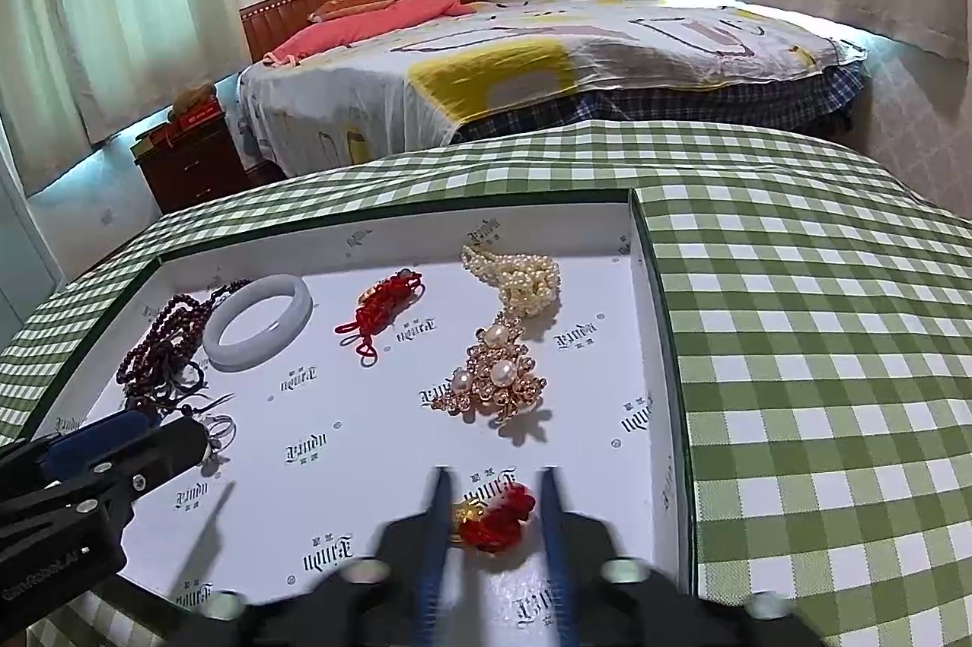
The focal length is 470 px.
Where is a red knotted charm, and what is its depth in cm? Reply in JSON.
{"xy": [388, 296], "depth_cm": 22.0}
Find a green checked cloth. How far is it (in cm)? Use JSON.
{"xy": [891, 368], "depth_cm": 15.3}
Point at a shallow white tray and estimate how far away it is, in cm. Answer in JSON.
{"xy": [337, 447], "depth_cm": 17.2}
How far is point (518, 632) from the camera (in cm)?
11.6
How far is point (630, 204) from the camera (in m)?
0.211
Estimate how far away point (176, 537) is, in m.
0.150
